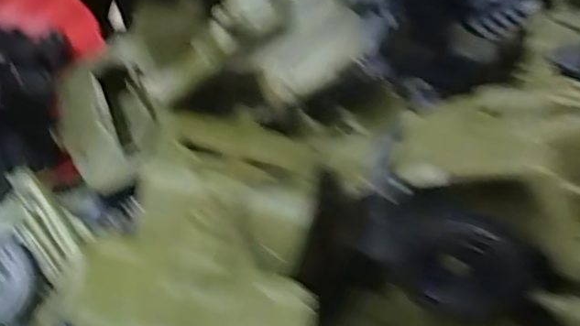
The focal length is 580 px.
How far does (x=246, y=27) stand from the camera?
28.8cm

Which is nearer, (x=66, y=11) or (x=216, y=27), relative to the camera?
(x=216, y=27)

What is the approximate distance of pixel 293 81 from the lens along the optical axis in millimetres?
289

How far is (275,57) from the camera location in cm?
28.7

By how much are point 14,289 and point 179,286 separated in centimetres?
9.8

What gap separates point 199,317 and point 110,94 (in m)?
0.187

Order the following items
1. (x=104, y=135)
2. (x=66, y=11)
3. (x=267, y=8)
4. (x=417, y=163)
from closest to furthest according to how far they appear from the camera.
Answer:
(x=417, y=163), (x=267, y=8), (x=104, y=135), (x=66, y=11)

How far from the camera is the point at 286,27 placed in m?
0.285

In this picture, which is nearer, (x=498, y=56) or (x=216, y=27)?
(x=216, y=27)

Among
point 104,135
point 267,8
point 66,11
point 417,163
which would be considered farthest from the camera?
point 66,11

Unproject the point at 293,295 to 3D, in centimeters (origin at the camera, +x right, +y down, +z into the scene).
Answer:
(0.0, 4.6, 20.4)

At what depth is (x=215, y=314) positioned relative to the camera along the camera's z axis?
7.22 inches

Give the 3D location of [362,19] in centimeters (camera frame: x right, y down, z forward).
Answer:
(3.0, -6.5, 29.2)

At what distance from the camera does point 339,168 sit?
318 mm

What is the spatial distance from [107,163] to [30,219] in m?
0.070

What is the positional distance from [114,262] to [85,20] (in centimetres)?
29.9

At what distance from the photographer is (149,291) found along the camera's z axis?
18.3 cm

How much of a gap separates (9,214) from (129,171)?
76mm

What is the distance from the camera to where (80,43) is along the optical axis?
44.0 cm

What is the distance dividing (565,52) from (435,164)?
19.0 centimetres

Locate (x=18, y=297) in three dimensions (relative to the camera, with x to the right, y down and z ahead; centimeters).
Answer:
(-11.8, 5.8, 23.2)

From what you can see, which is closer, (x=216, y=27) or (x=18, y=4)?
(x=216, y=27)

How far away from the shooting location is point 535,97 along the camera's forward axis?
243 mm
